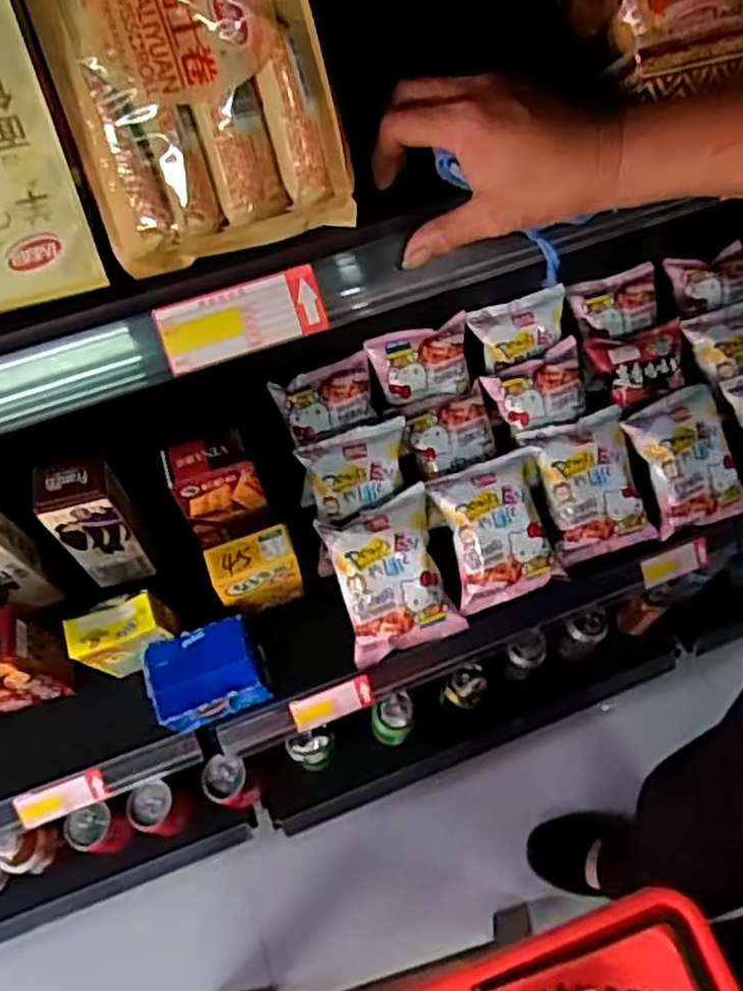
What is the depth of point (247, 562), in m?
0.85
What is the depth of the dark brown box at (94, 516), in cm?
87.9
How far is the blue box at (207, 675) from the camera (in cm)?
85.5
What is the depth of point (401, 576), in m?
0.90
